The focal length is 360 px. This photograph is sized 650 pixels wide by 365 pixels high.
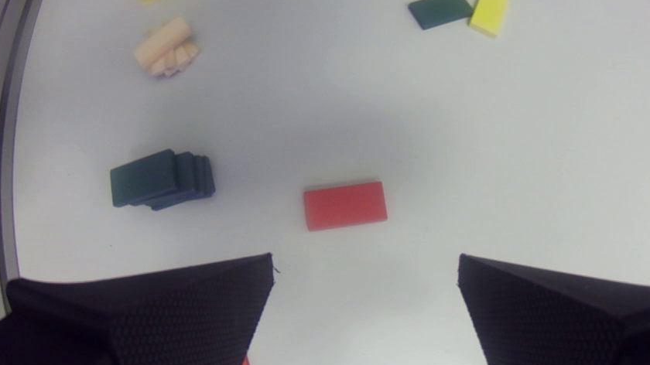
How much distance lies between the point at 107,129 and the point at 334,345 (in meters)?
0.20

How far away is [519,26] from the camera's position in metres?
0.21

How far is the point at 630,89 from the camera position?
195 millimetres

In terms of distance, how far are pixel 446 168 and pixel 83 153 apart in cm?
24.0

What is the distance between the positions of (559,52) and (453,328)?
204 mm

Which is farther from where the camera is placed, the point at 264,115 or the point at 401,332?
the point at 264,115

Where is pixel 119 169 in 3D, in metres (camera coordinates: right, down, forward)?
(-0.114, -0.006, 0.172)

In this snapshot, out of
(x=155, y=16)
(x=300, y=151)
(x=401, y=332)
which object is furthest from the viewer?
(x=155, y=16)

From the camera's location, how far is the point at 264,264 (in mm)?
110

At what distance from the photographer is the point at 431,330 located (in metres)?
0.17

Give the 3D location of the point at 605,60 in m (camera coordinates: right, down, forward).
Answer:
(0.217, -0.096, 0.201)

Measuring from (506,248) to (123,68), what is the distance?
0.919 ft

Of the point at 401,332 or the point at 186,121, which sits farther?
the point at 186,121

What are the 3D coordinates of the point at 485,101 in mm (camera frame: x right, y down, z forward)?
(98, -50, 198)

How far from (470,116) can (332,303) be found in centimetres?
13.4

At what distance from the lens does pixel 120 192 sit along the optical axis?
16.9 cm

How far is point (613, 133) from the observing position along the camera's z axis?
189 millimetres

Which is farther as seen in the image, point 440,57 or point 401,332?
point 440,57

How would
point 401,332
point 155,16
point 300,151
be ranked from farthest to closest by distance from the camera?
1. point 155,16
2. point 300,151
3. point 401,332

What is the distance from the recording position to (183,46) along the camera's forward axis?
0.681 feet

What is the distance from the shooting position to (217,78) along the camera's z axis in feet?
0.69

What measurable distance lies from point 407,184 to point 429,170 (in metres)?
0.01

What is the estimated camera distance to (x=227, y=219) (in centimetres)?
19.3
